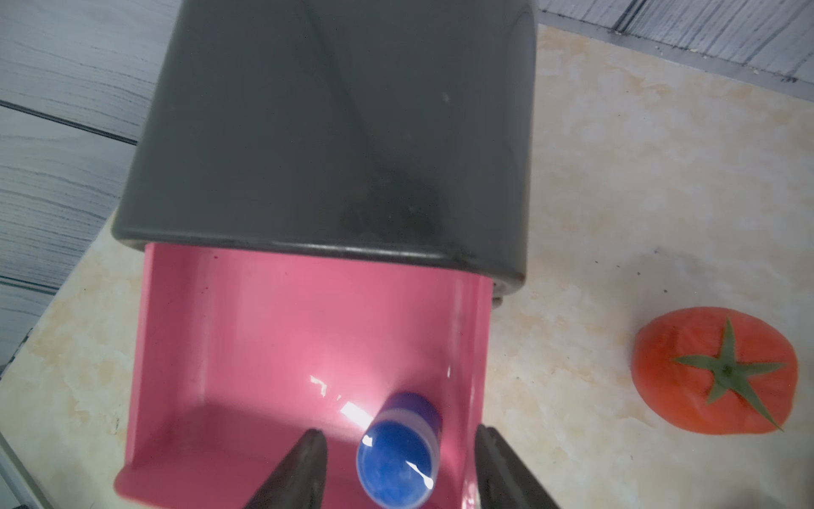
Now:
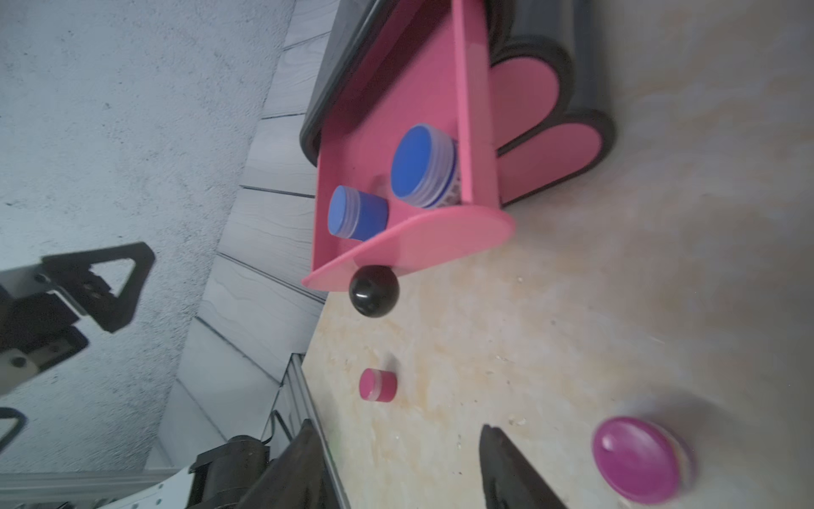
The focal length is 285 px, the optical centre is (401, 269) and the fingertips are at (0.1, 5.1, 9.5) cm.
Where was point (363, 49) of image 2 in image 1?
[314, 255]
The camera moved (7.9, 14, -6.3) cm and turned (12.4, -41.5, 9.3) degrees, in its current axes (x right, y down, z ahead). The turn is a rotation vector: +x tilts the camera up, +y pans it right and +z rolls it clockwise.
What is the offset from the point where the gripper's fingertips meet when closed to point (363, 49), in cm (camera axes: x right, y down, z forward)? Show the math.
Match in image 1: (314, 255)
Lens distortion: small
Corrected for the turn = (314, 255) rotated by (-12.4, 41.5, -9.3) degrees = (536, 318)
Disparity in y = 318 − 49 = 269 px
Pixels from centre = 318 − 269 = 49 px
Depth = (focal length × move down − pixels from centre × move ahead) ÷ disparity = (285 × 14 − 49 × (-6.3)) ÷ 269 = (3990 − (-308.7)) ÷ 269 = 4298.7 ÷ 269 = 16.0 cm
Right of the camera ≈ -2.1 cm
Down from the camera ≈ -11.5 cm
Offset = (right, down, depth) − fingertips = (-2.1, -11.5, 16.0) − (0.1, 5.1, 9.5) = (-2.2, -16.6, 6.5) cm
Between the fingers? no
